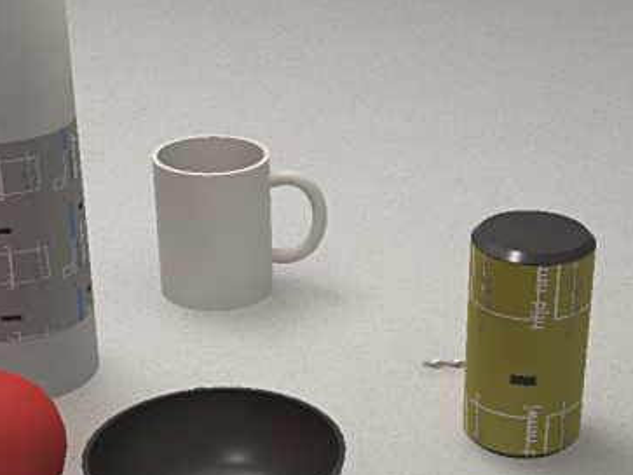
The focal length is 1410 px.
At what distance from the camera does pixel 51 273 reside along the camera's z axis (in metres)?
0.80

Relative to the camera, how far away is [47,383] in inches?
32.16

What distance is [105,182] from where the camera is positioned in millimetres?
1134

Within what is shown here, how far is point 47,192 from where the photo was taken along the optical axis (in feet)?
2.56

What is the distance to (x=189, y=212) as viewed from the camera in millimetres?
899
